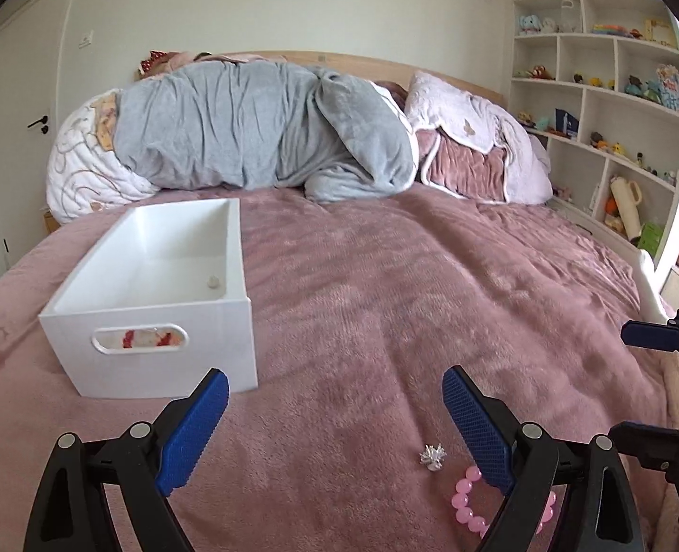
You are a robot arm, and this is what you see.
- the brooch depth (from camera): 175mm.
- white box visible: Yes.
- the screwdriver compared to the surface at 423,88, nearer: No screwdriver in view.
